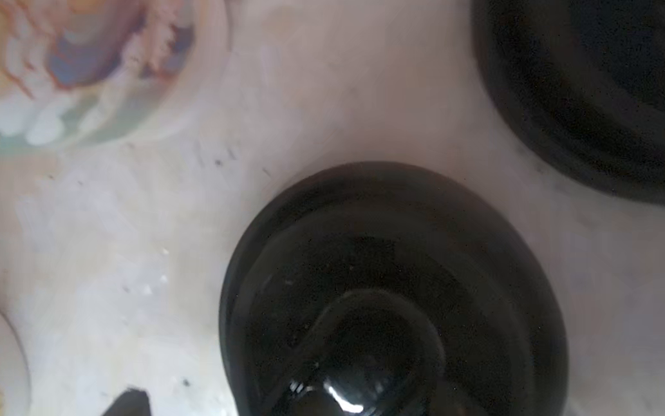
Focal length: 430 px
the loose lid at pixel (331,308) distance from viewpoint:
10 centimetres
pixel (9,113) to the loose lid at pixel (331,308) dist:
7 centimetres
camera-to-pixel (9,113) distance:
7 centimetres
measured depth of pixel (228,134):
13 centimetres
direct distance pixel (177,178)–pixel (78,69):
6 centimetres
